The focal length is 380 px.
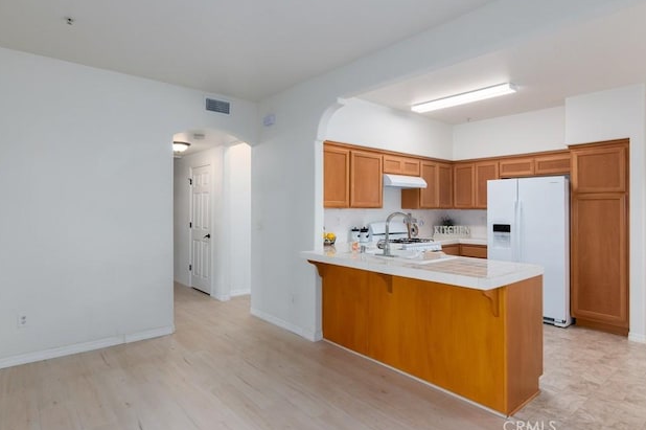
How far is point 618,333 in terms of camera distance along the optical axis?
13.7 ft

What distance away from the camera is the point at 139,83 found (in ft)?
12.8

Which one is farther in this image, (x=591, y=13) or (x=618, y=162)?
(x=618, y=162)

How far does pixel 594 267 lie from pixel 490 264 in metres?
2.26

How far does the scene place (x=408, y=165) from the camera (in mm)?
5375

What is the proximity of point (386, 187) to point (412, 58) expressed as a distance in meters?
2.63

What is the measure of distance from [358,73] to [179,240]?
16.1 ft

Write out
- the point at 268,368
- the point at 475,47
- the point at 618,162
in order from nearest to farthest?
the point at 475,47 → the point at 268,368 → the point at 618,162

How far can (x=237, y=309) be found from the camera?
5183 mm

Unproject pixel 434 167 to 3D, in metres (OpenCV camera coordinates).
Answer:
(1.70, -0.72, 5.79)

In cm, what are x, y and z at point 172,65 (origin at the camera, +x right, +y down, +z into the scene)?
(-140, -140, 357)

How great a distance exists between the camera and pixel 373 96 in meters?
4.62

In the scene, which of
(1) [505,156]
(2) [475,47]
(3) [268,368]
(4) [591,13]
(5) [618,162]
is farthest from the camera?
(1) [505,156]

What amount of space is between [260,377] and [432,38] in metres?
2.93

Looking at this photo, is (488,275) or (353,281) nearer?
(488,275)

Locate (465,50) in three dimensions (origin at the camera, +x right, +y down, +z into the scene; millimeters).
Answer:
(984, -1131, 2611)

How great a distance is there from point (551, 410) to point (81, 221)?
4.14 metres

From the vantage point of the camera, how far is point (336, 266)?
3737 mm

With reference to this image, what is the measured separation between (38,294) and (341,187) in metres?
3.12

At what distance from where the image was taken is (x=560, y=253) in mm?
4412

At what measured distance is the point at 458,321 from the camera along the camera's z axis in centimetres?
270

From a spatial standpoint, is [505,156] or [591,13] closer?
[591,13]

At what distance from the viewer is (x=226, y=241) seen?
5784 millimetres
